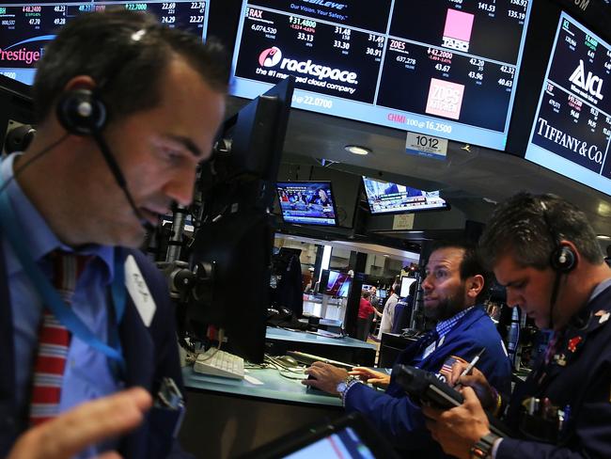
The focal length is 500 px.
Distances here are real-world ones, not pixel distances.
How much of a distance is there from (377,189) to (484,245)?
460 centimetres

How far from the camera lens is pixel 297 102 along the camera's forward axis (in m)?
2.70

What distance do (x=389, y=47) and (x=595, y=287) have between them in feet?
5.80

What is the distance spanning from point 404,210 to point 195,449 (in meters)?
4.28

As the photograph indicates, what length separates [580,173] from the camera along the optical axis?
3.34 metres

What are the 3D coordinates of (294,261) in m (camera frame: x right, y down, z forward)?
(-0.16, 0.47, 7.23)

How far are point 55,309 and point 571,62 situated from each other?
134 inches

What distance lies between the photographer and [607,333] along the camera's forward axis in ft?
4.50

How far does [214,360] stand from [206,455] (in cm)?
42

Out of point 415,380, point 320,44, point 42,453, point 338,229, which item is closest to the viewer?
point 42,453

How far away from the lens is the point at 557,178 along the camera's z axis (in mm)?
3344

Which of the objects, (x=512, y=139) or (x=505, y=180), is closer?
(x=512, y=139)

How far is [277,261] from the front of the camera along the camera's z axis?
6.45m

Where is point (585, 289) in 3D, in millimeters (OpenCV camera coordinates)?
(882, 188, 1570)

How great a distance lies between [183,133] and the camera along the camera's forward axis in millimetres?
802

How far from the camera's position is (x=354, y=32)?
2.76 m

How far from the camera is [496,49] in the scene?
9.55 feet

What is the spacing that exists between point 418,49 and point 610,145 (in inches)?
65.8

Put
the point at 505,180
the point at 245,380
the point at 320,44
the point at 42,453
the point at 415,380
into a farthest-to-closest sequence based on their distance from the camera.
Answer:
the point at 505,180 → the point at 320,44 → the point at 245,380 → the point at 415,380 → the point at 42,453

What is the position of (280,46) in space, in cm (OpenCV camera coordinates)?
(-13, -98, 268)

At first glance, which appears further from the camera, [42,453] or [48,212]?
[48,212]

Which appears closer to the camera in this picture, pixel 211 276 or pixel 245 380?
pixel 211 276

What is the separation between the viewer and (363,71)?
2.75 meters
